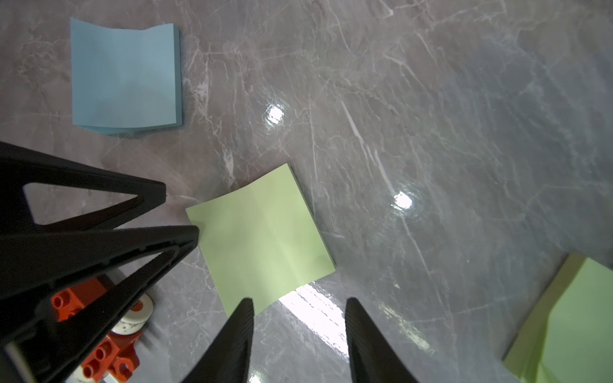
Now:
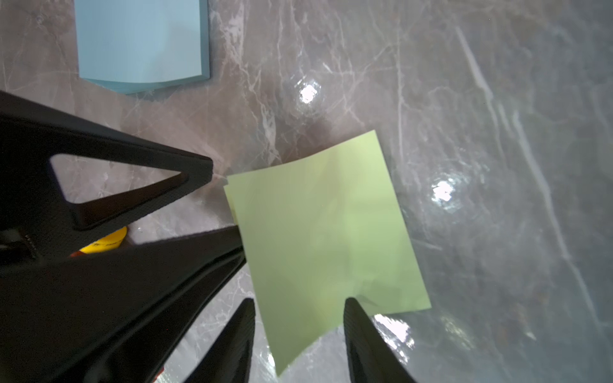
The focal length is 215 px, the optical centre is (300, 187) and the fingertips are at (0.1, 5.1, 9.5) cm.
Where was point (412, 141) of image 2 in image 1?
[322, 168]
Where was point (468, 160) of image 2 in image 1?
[354, 179]
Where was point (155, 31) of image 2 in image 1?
[137, 90]
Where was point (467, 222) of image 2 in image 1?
[356, 218]
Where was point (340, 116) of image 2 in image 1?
[277, 153]
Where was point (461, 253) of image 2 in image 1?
[355, 239]
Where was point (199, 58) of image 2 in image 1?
[174, 110]
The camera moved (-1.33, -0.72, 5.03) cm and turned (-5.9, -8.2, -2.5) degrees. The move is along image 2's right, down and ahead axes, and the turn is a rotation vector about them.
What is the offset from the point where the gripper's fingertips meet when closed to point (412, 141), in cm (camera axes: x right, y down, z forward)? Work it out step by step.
Same point in image 1: (322, 168)
Lens distortion: small
With the camera's turn undone = (322, 168) rotated by (5.9, 8.2, 2.5) degrees = (356, 146)
Disparity in x = 356 - 412 = -56 px
Pixels from centre = 356 - 300 = 56 px
Depth = (focal length * move right - pixels from centre * move ahead) / disparity = (215 * (-1.33) - 56 * 5.03) / (-56) = (-285.95 - 281.68) / (-56) = -567.63 / (-56) = 10.1 cm
Right of the camera: about 5.3 cm
Down from the camera: about -2.0 cm
Offset = (right, down, depth) - fingertips = (5.3, -2.0, 10.1) - (0.1, 5.1, 9.5) = (5.2, -7.1, 0.6) cm
If I closed now, would that point be between the fingertips? no
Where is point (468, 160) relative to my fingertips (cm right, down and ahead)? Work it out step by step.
Same point in image 1: (354, 179)
Lens distortion: small
With the camera's turn undone = (354, 179) rotated by (5.9, 8.2, 2.5) degrees = (390, 159)
Disparity in x = 390 - 468 = -78 px
Pixels from centre = 390 - 300 = 90 px
Depth = (focal length * move right - pixels from centre * move ahead) / disparity = (215 * (-1.33) - 90 * 5.03) / (-78) = (-285.95 - 452.7) / (-78) = -738.65 / (-78) = 9.5 cm
Right of the camera = (x - centre x) * depth / focal length = (468 - 300) * 9.5 / 215 = 7.4 cm
Down from the camera = (y - centre y) * depth / focal length = (160 - 187) * 9.5 / 215 = -1.2 cm
Offset = (right, down, depth) - fingertips = (7.4, -1.2, 9.5) - (0.1, 5.1, 9.5) = (7.3, -6.3, 0.0) cm
If I closed now, would that point be between the fingertips? no
